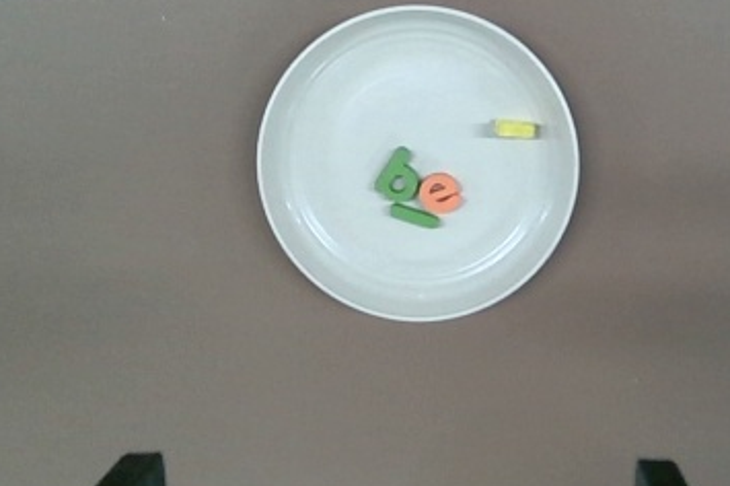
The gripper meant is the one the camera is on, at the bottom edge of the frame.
The remaining forward travel before the fingers are even with the plate at 416,79 is 0.34 m.
The gripper-frame vertical offset from the gripper line to the plate at 416,79 comes out to 0.09 m up.
